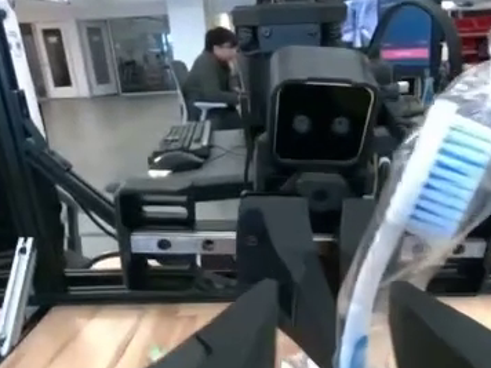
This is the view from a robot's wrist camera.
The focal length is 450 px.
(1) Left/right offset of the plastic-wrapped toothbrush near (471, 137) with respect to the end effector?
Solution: right by 2.8cm
